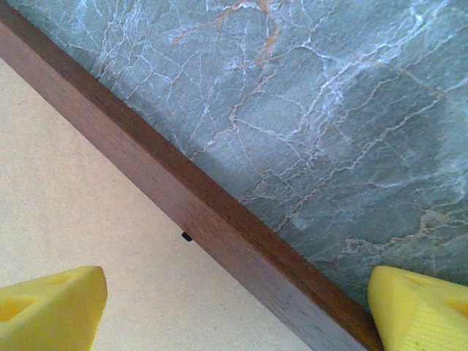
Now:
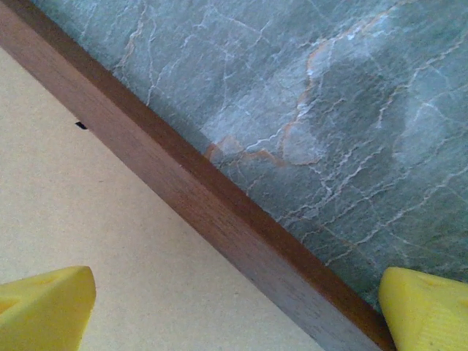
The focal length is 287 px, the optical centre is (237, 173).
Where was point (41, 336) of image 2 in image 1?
on the gripper
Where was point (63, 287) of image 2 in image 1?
on the gripper
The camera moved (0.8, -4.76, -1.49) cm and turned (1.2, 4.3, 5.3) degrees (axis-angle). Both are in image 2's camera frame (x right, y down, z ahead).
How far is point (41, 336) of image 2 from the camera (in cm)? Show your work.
Match in image 1: it moves with the camera, so can't triangulate
Depth by eye ≈ 7.0 cm
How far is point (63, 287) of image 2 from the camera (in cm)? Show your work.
Match in image 1: it moves with the camera, so can't triangulate
Depth by eye ≈ 7.8 cm
